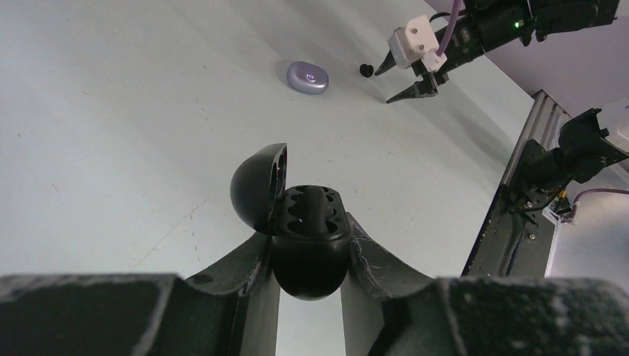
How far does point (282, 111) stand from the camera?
0.451 metres

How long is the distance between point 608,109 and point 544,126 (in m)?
0.247

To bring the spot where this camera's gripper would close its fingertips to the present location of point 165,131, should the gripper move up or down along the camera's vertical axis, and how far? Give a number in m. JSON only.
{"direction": "up", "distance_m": 0.074}

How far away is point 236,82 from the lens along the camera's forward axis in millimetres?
443

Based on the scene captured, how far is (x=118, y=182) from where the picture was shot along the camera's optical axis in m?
0.330

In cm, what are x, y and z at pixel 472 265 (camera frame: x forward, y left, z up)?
(45.5, -22.4, -12.5)

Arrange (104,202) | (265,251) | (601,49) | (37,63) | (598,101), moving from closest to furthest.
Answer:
(265,251) < (104,202) < (37,63) < (601,49) < (598,101)

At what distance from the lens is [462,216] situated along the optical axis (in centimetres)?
49.3

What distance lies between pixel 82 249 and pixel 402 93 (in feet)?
1.469

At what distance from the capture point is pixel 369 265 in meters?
0.084

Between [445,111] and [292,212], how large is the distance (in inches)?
22.38

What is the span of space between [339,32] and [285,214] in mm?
555

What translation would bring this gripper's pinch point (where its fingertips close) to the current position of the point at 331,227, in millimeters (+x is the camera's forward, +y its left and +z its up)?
(-50, -6, 4)

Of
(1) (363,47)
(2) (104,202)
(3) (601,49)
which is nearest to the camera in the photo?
(2) (104,202)

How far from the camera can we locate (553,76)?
748 mm

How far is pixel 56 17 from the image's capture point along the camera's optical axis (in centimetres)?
38.6

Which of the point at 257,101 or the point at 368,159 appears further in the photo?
the point at 368,159

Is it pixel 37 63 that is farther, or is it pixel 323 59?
pixel 323 59

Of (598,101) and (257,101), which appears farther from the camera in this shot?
(598,101)

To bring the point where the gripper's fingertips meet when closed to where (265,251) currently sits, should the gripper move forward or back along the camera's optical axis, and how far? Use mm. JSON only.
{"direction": "back", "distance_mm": 50}

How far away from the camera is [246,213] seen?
0.296 ft

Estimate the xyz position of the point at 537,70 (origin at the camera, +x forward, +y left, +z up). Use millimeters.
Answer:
(759, -530, 258)

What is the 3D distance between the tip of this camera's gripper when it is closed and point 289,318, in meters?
0.226

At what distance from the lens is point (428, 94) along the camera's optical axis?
0.435 m

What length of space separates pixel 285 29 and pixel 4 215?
0.438m

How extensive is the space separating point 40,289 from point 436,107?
0.628 m

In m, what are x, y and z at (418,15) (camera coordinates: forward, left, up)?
(0.716, -0.230, 0.369)
